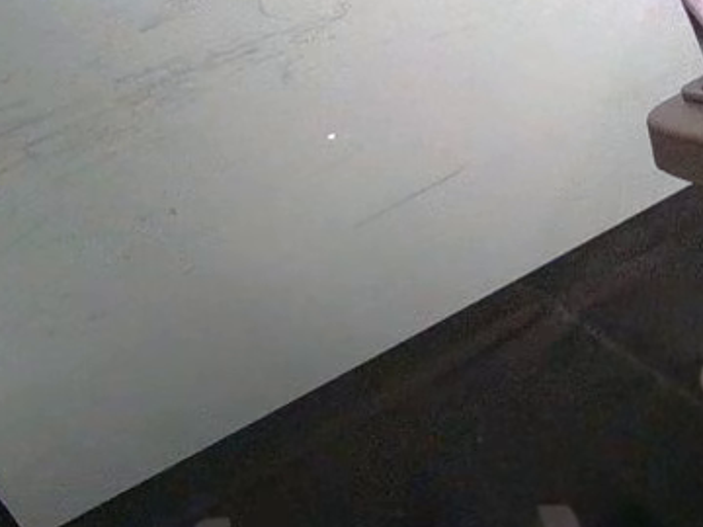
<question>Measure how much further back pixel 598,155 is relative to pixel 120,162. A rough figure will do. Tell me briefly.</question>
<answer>Depth-wise, pixel 598,155 exceeds pixel 120,162 by 6 in.</answer>
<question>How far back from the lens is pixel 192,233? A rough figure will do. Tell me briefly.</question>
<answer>Pixel 192,233 appears at a camera distance of 26 in.</answer>
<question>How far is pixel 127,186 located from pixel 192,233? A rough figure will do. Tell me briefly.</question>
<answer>As the crow flies, pixel 127,186 to pixel 192,233 is 3 in.</answer>
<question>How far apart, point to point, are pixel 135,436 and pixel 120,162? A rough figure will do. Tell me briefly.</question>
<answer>The direct distance between pixel 135,436 and pixel 120,162 works out to 10 in.</answer>
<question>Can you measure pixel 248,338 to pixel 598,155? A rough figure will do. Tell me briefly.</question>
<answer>The segment joining pixel 248,338 and pixel 598,155 has a length of 16 in.</answer>
